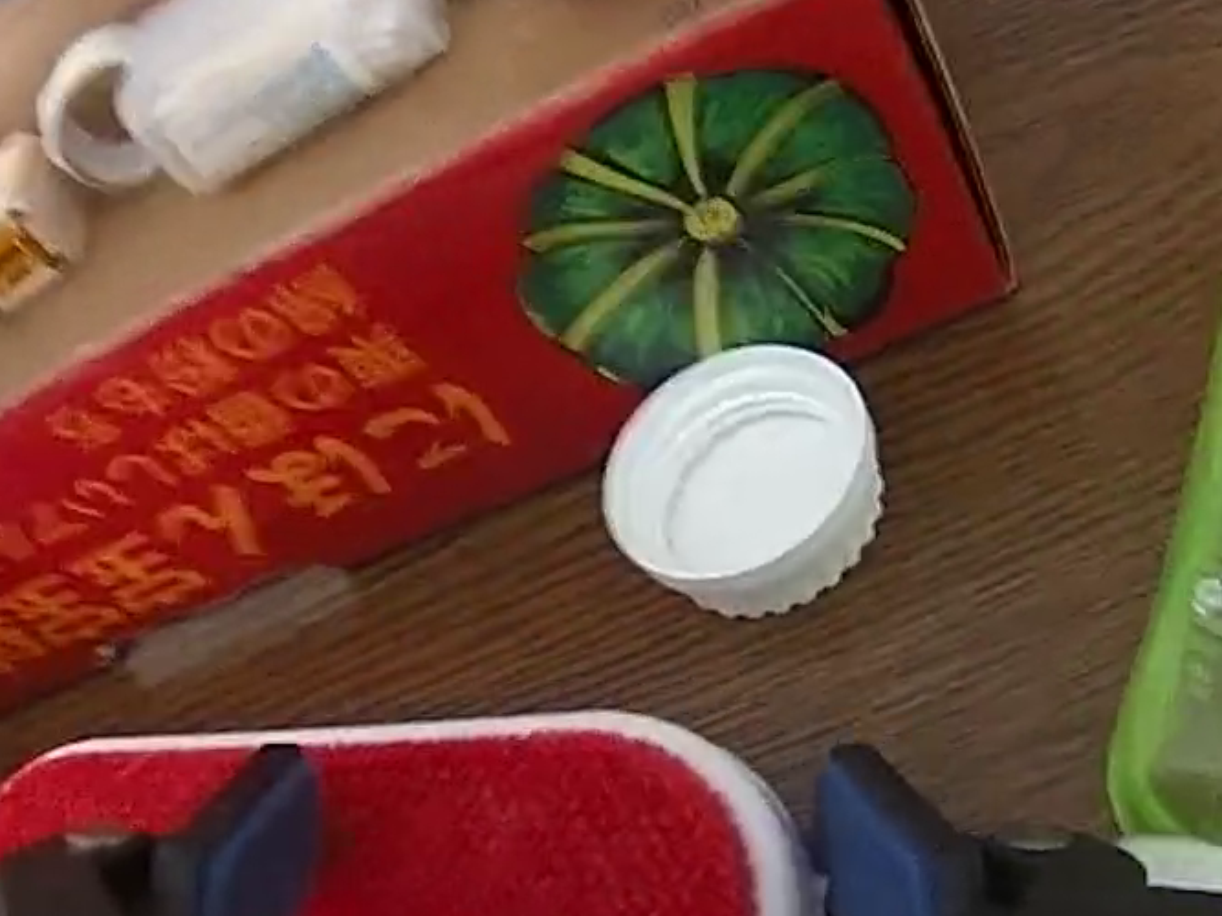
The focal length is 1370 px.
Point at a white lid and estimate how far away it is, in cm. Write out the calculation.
Location: (744, 479)
Edge pixels: (652, 579), (853, 378)
Size in the image = √((853 − 652)² + (579 − 378)²) = 284 px
True size ≈ 4.0 cm
Distance = focal length × true size ÷ size in the image = 1370 × 4.0 ÷ 284 = 19.3 cm
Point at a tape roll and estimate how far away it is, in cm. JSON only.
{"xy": [94, 110], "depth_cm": 37.5}
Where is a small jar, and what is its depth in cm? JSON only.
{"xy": [4, 229], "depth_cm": 36.9}
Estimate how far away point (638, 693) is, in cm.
20.0
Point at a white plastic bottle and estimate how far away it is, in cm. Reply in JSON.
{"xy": [277, 32], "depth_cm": 32.7}
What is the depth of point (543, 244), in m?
0.187
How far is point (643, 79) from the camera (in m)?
0.168
